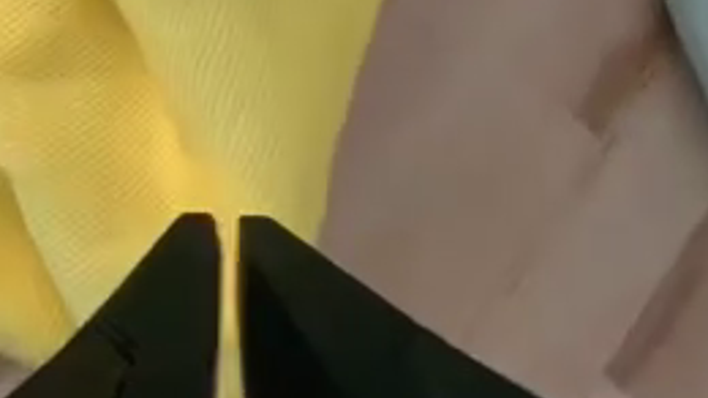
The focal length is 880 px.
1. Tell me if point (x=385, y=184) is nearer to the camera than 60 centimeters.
yes
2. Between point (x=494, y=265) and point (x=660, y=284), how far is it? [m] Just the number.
0.058
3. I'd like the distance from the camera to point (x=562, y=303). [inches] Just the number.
11.5
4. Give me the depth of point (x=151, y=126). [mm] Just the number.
211
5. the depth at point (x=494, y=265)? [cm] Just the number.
28.3
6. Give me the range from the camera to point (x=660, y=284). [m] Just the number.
0.306
